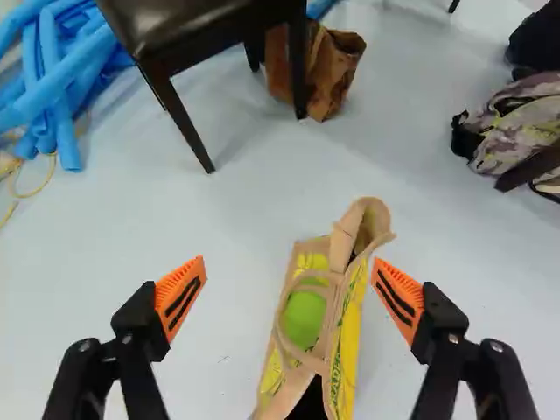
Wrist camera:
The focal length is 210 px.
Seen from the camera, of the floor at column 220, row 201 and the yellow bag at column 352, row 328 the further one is the floor.
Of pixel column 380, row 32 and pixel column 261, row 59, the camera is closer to pixel column 261, row 59.
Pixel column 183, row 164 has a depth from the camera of 31 inches.
